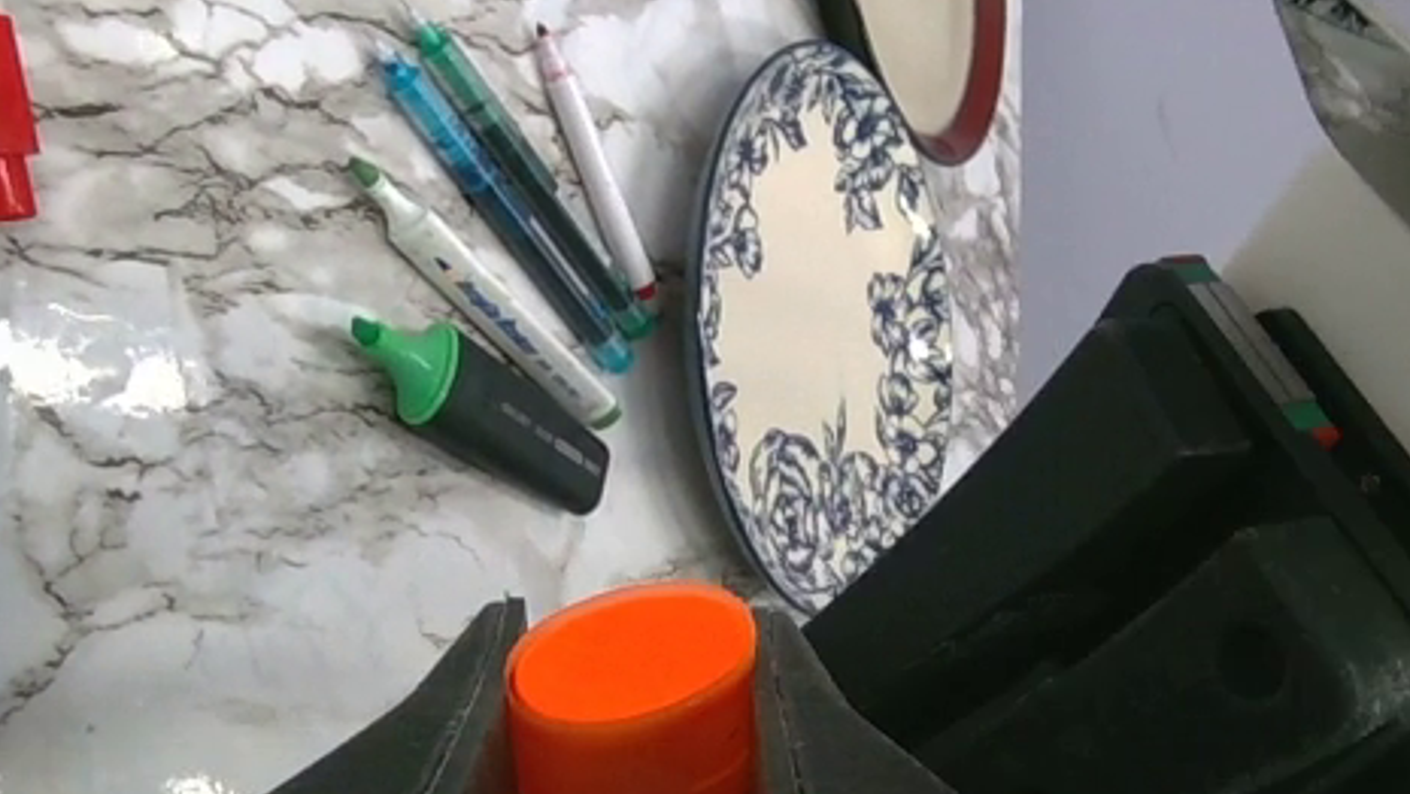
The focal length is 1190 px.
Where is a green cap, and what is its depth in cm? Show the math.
Position in the image: (423, 362)
Endpoints: (399, 416), (406, 331)
Size in the image = sqrt((406 - 399)**2 + (416 - 331)**2) = 85 px
Actual size ~ 2.1 cm
Depth = focal length * actual size / size in the image = 1190 * 2.1 / 85 = 29.4 cm
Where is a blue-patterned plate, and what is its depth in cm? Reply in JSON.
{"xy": [820, 337], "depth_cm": 46.7}
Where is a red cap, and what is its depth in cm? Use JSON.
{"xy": [632, 689], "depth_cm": 11.5}
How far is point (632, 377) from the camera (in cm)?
37.4
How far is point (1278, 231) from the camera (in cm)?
14.6
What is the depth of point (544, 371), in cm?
32.7
